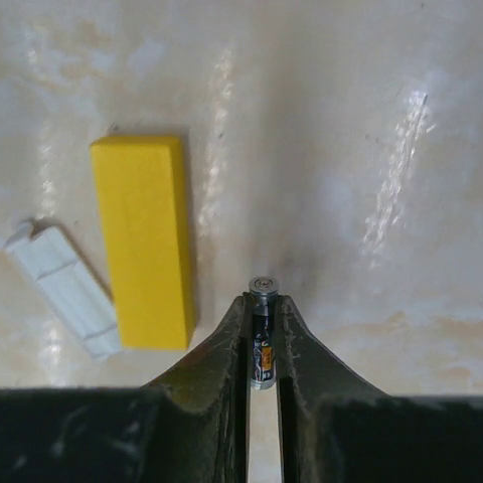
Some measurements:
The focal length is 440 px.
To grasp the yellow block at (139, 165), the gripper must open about 2.7 cm.
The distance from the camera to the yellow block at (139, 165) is 13.0 cm.
